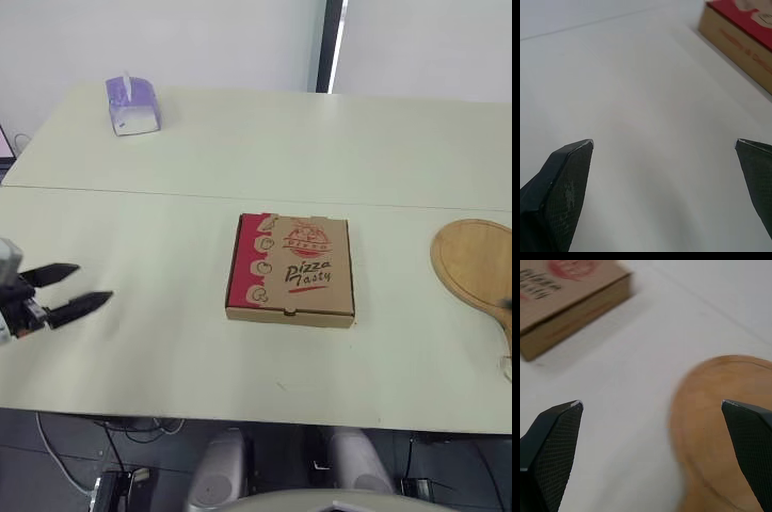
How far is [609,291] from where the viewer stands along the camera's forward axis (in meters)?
0.27

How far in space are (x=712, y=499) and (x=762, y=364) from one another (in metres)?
0.18

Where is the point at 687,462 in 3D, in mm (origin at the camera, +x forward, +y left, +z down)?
(214, -43, 79)

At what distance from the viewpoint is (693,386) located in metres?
0.26

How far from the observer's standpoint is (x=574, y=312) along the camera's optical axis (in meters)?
0.25

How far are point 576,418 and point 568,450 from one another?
0.01 m

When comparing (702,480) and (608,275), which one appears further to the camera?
(608,275)

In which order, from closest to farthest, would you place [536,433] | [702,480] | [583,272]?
[536,433] → [702,480] → [583,272]

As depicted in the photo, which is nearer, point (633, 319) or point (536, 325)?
point (536, 325)

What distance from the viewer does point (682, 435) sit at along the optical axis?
226 mm

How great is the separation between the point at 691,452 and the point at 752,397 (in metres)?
0.10

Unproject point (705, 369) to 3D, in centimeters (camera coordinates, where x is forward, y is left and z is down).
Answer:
(26.2, -7.4, -2.1)

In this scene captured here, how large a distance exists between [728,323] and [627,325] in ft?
0.48

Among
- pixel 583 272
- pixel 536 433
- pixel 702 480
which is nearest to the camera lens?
pixel 536 433

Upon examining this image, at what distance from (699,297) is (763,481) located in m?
0.31

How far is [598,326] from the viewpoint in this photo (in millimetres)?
294

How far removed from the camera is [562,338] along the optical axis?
0.892ft

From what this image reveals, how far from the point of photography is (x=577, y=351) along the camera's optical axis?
27.5cm

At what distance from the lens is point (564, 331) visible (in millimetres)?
266

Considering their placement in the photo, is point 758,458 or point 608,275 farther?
point 608,275

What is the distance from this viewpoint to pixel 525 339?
0.747ft

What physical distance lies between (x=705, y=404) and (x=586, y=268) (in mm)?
230

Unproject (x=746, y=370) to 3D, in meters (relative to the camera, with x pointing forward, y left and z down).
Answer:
(0.267, -0.128, -0.020)
